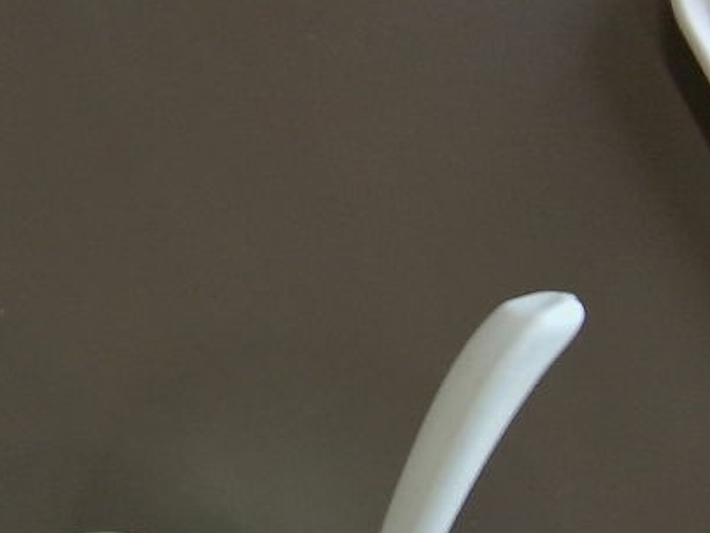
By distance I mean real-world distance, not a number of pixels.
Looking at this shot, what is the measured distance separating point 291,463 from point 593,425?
89 mm

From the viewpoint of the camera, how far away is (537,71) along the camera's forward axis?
22.5cm

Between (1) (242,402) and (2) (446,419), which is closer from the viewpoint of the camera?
(2) (446,419)

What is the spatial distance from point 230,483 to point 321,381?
4.5 cm

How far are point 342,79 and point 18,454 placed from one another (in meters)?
0.163

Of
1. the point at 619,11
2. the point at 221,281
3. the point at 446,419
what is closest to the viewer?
the point at 446,419

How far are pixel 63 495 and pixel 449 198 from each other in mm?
159

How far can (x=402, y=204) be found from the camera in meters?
0.235

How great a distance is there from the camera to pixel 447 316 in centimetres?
23.5

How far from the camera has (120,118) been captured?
0.810 ft

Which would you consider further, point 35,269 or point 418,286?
point 35,269

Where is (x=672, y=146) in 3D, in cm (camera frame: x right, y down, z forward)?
(8.4, -3.2, 22.0)

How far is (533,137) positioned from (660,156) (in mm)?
33

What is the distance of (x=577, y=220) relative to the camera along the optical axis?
0.743ft

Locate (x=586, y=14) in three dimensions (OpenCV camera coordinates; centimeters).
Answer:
(6.2, -6.8, 22.1)

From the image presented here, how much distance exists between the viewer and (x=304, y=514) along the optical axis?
249 millimetres

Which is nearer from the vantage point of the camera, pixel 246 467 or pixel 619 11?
pixel 619 11

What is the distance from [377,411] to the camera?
0.793ft

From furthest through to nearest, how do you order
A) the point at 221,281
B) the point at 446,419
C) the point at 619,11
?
the point at 221,281 → the point at 619,11 → the point at 446,419

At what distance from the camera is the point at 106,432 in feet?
0.848

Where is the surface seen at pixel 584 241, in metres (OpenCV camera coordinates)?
(0.063, -0.007, 0.227)

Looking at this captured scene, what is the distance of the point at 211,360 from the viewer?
250mm
